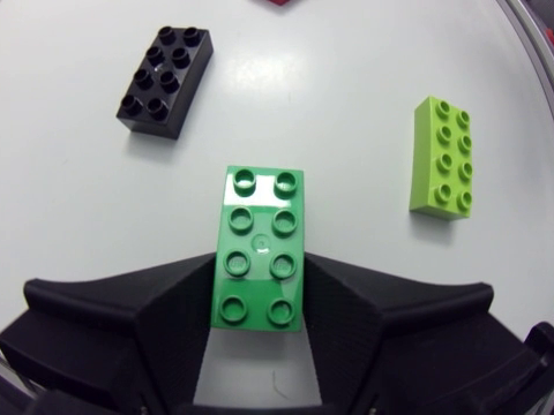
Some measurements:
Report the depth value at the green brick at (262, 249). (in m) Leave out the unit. 0.093
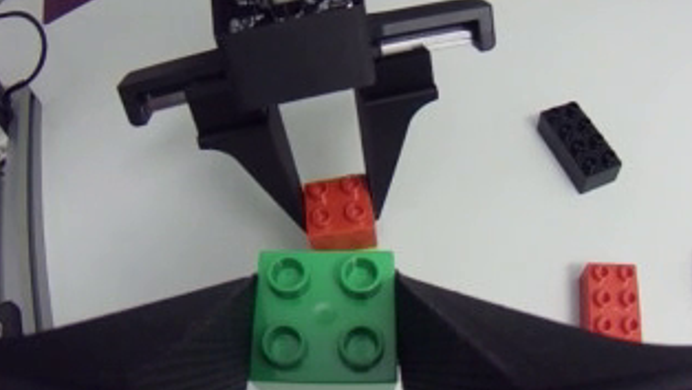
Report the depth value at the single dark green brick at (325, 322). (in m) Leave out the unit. 0.110
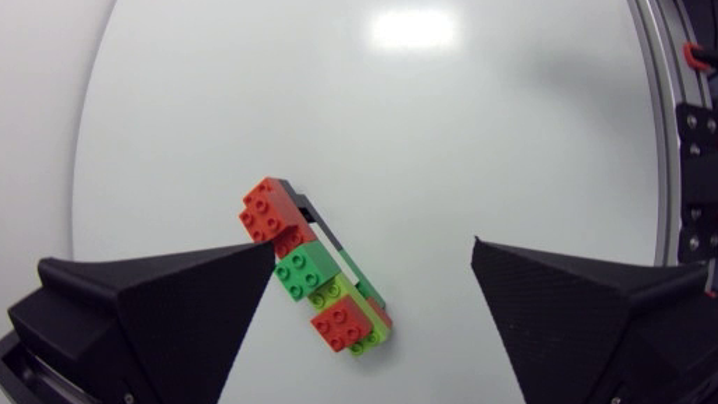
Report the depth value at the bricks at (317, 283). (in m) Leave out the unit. 0.217
